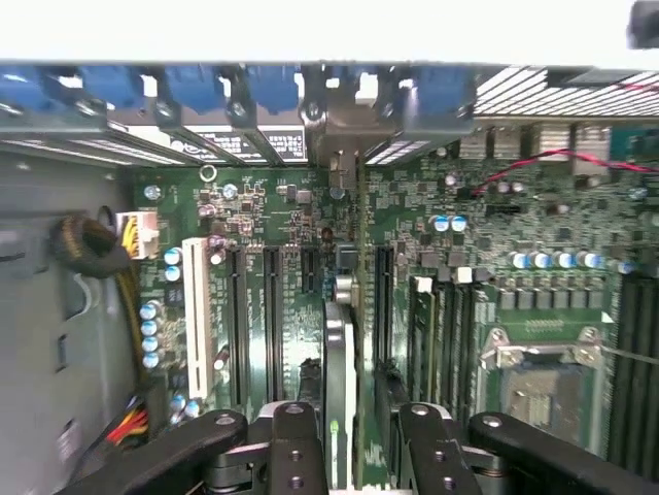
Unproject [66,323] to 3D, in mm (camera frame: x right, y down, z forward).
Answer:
(-112, 30, 171)

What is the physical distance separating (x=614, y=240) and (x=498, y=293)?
0.07 metres

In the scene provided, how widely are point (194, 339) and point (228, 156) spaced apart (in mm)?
98

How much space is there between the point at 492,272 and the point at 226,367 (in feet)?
0.53

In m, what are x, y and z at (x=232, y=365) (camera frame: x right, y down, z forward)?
(-0.054, 0.063, 0.227)

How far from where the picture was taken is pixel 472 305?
8.95 inches

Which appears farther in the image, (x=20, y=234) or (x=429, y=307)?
(x=429, y=307)

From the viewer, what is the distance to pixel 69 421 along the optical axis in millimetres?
174

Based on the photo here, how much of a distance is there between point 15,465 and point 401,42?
0.599 ft

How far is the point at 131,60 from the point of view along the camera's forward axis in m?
0.07

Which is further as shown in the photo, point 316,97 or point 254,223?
point 254,223

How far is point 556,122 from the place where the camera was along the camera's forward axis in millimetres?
189

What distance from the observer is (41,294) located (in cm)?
15.6

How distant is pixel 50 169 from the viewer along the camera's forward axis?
16.1cm

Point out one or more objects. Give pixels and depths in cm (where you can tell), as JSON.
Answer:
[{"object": "CPU socket", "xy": [535, 383], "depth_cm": 23.7}, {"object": "gpu", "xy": [339, 352]}]

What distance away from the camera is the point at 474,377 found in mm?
236

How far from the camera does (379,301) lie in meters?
0.23

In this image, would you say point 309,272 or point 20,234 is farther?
point 309,272
